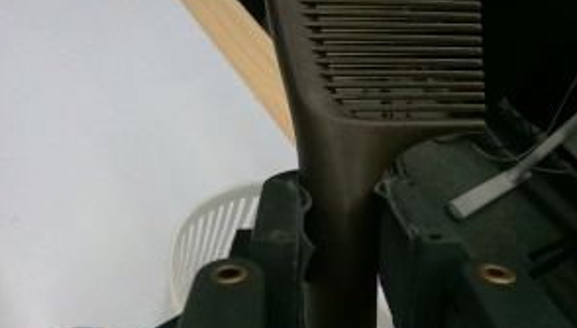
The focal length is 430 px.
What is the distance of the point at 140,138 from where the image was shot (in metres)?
0.354

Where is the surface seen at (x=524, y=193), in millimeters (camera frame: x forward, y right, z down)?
(1537, 874, 109)

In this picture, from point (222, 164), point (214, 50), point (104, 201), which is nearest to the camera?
point (104, 201)

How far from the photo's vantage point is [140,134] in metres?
0.356

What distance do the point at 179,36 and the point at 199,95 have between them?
85 millimetres

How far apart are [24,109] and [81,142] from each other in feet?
0.168

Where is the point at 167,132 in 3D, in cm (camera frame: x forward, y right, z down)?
(36.7, -10.2, -2.6)

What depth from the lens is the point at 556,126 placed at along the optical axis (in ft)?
4.940

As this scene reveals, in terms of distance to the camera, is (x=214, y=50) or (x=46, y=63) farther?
(x=214, y=50)

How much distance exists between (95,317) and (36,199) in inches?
3.71

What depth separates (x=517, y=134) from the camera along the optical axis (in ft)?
5.611

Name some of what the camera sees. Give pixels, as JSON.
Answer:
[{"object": "brown slotted spatula", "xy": [350, 144]}]

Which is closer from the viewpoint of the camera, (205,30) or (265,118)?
(265,118)

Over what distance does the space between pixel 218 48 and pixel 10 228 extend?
0.273 metres

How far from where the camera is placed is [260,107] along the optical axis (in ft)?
1.395

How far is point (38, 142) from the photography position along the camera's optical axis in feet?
1.053

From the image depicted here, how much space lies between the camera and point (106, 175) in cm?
32.2

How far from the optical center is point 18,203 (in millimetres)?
288
